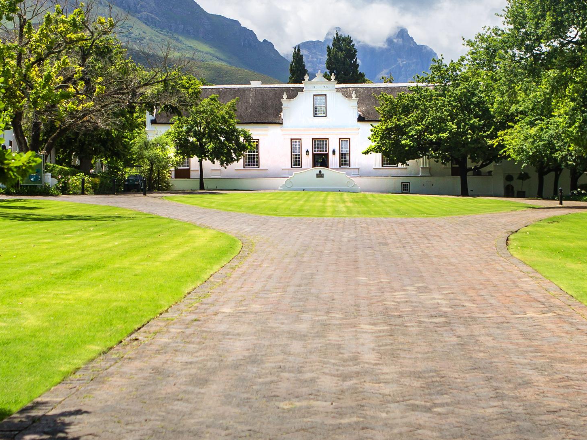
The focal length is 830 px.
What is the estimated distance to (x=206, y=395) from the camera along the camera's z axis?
24.6ft

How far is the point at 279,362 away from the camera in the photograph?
345 inches

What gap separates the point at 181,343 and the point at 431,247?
12239 mm

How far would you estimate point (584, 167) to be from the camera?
62.2 metres

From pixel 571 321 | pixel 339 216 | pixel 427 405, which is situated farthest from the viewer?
pixel 339 216

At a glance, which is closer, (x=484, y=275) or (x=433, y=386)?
(x=433, y=386)

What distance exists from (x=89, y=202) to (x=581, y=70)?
26.2 m

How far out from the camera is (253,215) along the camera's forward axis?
33767mm

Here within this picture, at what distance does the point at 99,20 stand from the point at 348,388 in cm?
4517

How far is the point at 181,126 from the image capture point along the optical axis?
62.7 metres

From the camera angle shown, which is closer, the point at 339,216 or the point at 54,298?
the point at 54,298

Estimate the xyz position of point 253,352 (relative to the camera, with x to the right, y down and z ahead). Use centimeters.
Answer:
(-42, 140, 920)

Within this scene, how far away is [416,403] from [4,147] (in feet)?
17.0

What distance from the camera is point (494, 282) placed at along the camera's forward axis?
14638 mm

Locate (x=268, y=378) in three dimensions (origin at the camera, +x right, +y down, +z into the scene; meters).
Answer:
(-0.23, 1.46, 8.10)

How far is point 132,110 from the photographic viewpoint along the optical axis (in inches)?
2132

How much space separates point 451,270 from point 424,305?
410cm

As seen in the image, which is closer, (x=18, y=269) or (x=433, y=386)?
(x=433, y=386)

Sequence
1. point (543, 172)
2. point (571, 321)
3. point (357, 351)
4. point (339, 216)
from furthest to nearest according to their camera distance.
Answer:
point (543, 172), point (339, 216), point (571, 321), point (357, 351)

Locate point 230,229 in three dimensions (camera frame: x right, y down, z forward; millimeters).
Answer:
(-1929, 253, 26058)

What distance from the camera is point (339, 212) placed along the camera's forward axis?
36598 millimetres

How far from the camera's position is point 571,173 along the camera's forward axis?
210ft

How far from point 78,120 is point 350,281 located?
3693cm
